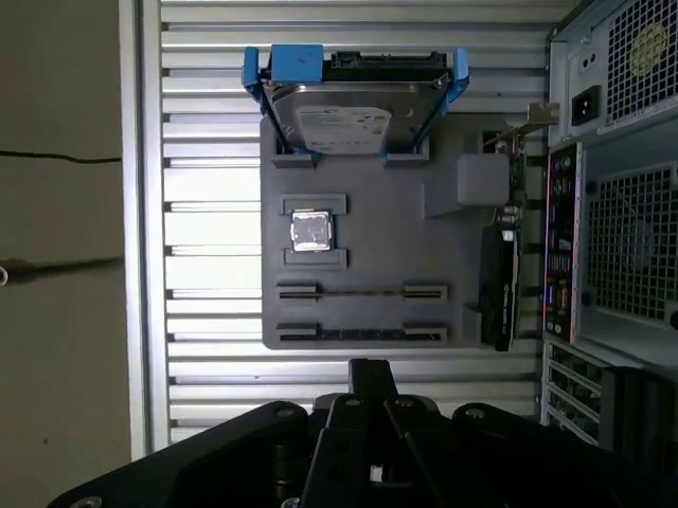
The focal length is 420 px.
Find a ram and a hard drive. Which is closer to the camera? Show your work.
Ram: pixel (360, 333), depth ≈ 37.0 cm
Hard drive: pixel (355, 111), depth ≈ 25.3 cm
Compare the depths: 25.3 < 37.0
Closer: hard drive
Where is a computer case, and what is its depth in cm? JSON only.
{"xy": [625, 212], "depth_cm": 26.9}
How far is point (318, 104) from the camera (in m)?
0.24
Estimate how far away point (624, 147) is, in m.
0.27
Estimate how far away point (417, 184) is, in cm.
36.5
